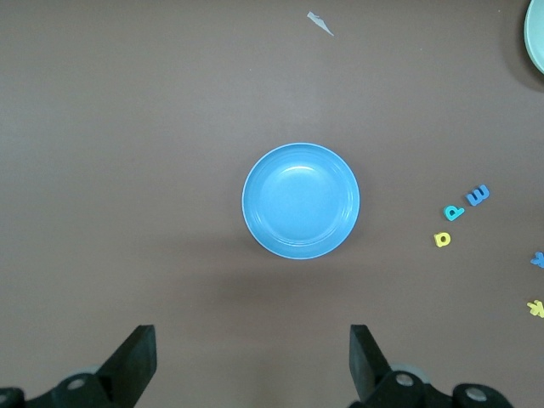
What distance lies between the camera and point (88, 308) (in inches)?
23.58

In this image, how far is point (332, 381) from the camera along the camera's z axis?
2.037 feet

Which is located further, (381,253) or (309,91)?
(381,253)

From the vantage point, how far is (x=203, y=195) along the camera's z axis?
1.884 ft

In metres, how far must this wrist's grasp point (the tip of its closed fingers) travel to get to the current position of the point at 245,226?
0.420

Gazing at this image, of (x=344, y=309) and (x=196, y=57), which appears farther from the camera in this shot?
(x=344, y=309)

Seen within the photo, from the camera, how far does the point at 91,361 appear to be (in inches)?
24.02

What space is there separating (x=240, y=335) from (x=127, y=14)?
0.584 meters

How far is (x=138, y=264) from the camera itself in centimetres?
58.9

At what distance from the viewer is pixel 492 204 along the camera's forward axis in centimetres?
58.1

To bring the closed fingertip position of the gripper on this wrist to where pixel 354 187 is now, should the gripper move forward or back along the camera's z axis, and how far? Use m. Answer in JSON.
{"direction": "forward", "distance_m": 0.384}

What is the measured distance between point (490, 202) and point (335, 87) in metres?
0.344

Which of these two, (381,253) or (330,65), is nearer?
(330,65)

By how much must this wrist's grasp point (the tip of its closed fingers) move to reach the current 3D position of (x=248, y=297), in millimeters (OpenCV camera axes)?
(-37, 102, 434)

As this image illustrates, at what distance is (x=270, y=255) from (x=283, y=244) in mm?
35

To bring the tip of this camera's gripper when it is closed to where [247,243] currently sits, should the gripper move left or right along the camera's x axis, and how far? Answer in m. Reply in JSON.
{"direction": "left", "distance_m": 0.037}

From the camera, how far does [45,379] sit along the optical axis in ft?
2.013

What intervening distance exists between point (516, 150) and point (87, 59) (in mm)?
746

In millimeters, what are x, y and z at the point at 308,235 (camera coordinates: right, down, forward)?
(60, 48, 576)

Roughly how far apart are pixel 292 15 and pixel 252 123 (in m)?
0.187

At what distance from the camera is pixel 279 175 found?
563 millimetres

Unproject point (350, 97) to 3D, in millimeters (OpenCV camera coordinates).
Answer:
(128, -186, 554)

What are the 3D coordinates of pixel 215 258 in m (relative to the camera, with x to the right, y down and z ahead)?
(-0.106, 0.091, 0.589)

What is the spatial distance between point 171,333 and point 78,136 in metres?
0.386

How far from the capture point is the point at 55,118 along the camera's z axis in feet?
1.817
